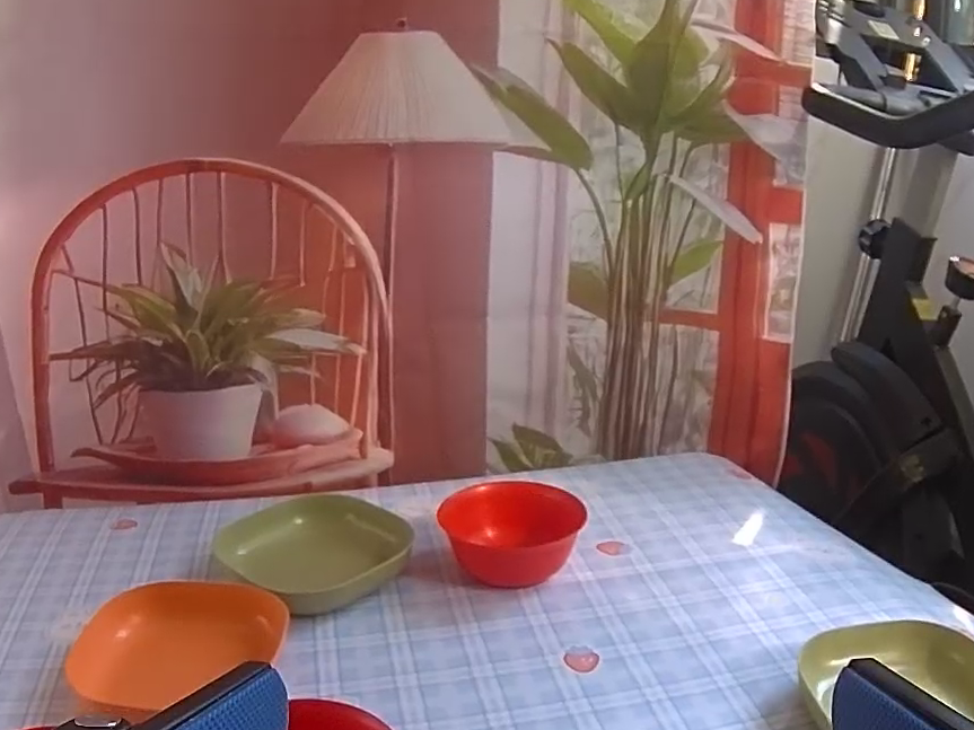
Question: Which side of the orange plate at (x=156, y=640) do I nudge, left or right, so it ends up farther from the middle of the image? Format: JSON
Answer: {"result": "right"}

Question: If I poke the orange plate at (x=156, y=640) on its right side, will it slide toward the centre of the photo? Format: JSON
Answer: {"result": "no"}

